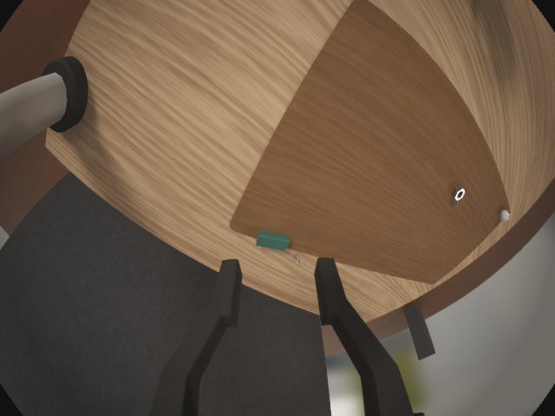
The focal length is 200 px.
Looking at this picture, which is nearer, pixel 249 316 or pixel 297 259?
pixel 297 259

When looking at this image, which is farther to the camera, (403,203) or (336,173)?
(403,203)

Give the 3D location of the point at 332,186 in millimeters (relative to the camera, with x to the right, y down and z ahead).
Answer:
(60, -23, 215)

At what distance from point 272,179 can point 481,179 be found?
331 mm

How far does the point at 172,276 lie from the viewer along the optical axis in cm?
37.5

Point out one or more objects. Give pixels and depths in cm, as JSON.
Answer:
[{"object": "nut", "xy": [456, 191], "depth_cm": 21.1}, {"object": "bulb", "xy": [505, 215], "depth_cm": 23.9}, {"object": "block", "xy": [272, 240], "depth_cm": 24.7}]

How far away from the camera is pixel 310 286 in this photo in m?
0.349

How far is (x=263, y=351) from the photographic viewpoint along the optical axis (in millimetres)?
419

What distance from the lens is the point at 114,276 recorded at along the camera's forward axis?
10.78 inches

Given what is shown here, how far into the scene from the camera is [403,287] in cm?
39.4

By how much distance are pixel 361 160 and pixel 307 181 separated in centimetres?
6.1

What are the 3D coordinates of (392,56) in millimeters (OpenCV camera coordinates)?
(103, -135, 126)

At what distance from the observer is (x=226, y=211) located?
0.768 feet

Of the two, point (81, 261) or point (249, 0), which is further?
point (81, 261)

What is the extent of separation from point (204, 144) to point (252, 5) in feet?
0.444

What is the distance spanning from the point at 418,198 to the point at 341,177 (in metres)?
0.124

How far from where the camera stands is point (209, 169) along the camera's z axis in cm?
19.9

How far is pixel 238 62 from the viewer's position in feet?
0.446
